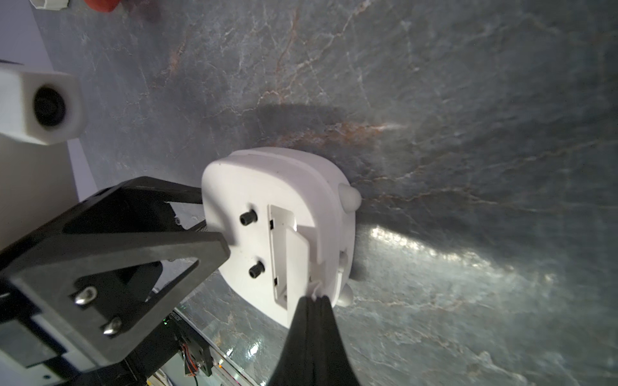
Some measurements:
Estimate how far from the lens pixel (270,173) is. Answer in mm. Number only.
98
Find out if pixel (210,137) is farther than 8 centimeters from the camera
yes
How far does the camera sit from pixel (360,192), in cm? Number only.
11.8
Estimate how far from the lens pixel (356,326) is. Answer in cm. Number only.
14.8
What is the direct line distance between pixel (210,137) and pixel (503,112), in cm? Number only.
18.2
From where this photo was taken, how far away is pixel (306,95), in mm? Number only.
119
